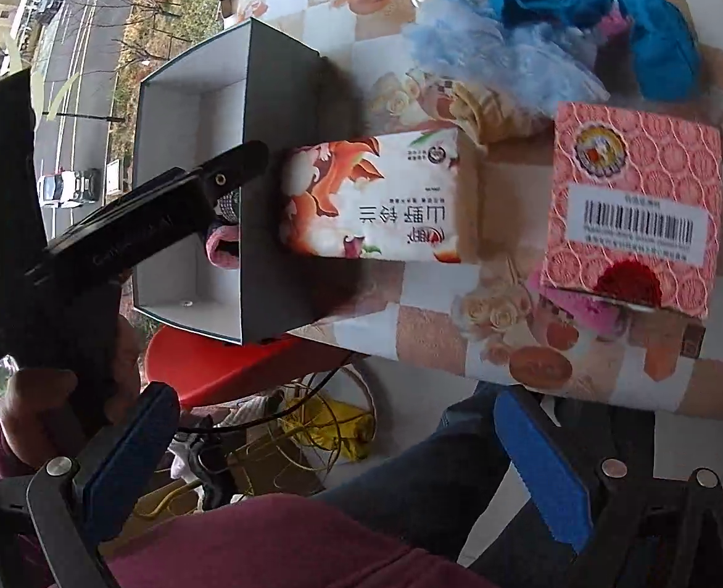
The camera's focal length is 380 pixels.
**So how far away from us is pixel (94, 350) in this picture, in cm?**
Around 14.6 cm.

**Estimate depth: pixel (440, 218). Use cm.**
Around 24.3 cm.

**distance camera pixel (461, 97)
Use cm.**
Around 23.6 cm.

